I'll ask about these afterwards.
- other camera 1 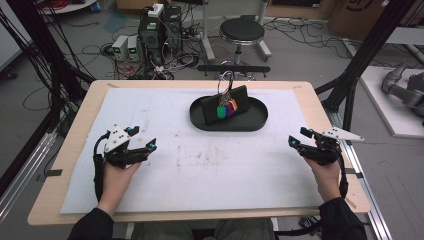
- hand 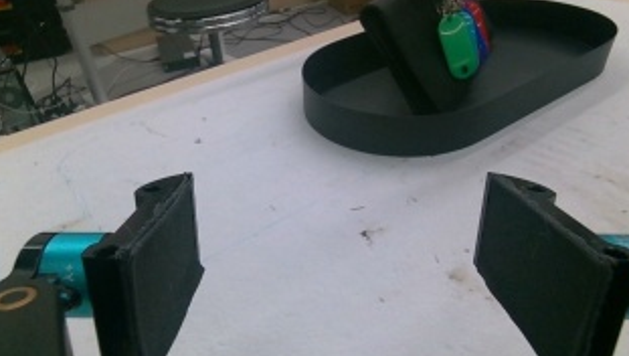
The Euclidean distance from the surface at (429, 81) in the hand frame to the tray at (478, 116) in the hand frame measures forty-three millimetres.
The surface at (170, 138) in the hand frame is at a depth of three hundred thirty-four millimetres.
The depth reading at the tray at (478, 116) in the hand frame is two hundred ninety millimetres.
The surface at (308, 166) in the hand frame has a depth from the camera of two hundred ninety-three millimetres.
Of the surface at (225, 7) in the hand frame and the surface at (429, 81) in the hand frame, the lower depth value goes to the surface at (429, 81) in the hand frame.
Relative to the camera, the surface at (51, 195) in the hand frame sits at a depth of two hundred eighty-five millimetres.
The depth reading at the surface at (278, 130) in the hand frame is three hundred thirty-five millimetres.
